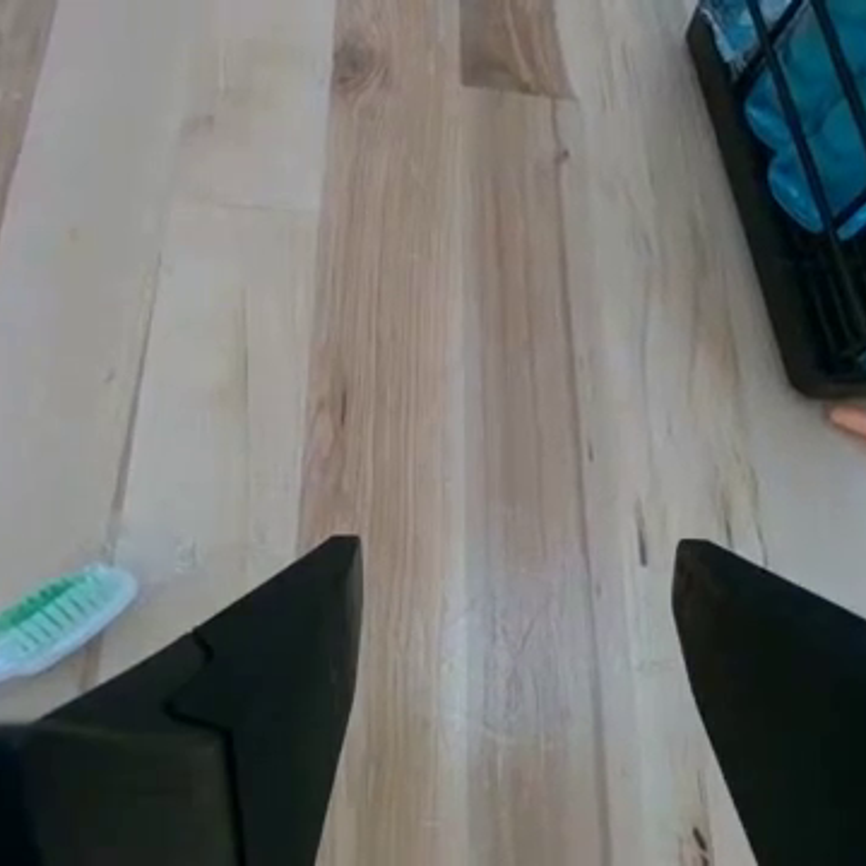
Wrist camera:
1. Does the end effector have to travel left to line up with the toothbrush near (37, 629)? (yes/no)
Yes.
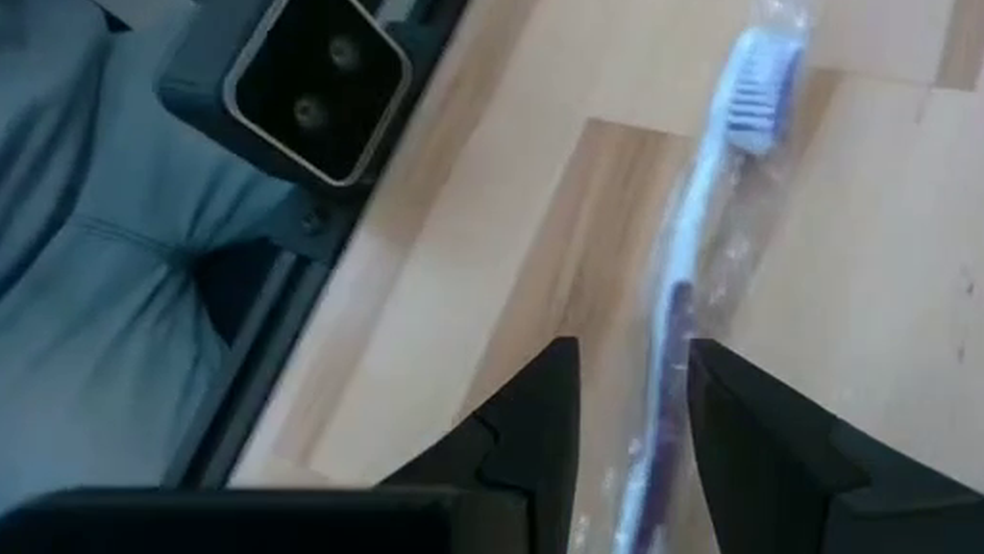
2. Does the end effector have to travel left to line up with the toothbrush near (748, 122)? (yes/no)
No.
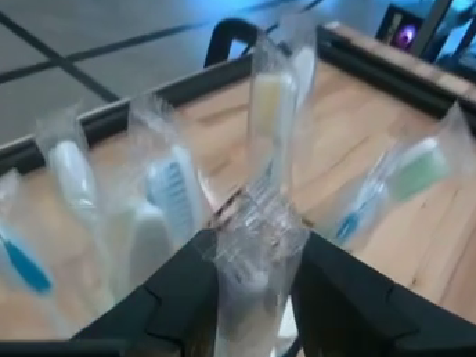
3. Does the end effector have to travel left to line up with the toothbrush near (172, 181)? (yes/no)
Yes.
